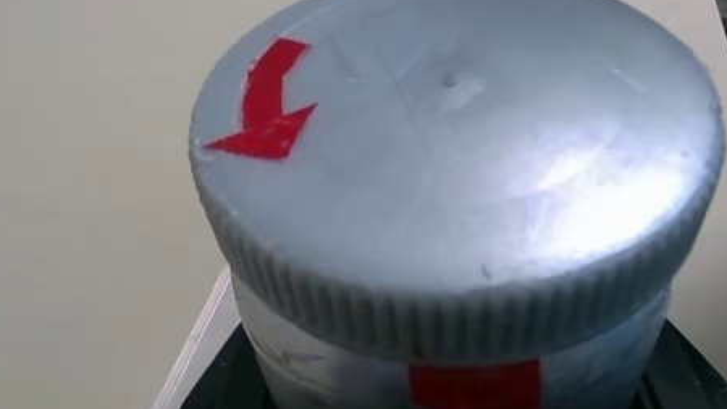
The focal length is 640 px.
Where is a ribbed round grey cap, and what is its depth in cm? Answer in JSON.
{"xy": [458, 165], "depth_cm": 6.1}
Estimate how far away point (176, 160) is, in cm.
37.0
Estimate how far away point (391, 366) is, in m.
0.062
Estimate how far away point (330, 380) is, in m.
0.068
